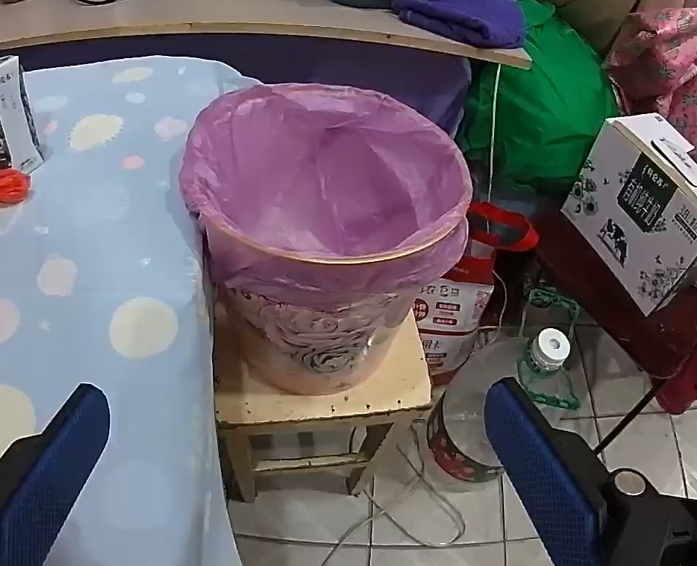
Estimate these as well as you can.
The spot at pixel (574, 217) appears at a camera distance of 79.2 centimeters.
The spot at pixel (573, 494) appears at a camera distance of 7.2 centimeters.
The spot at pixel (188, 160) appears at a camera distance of 35.2 centimeters.
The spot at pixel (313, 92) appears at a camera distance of 45.2 centimeters.
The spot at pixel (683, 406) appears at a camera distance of 104.9 centimeters.
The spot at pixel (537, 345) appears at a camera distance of 64.6 centimeters.
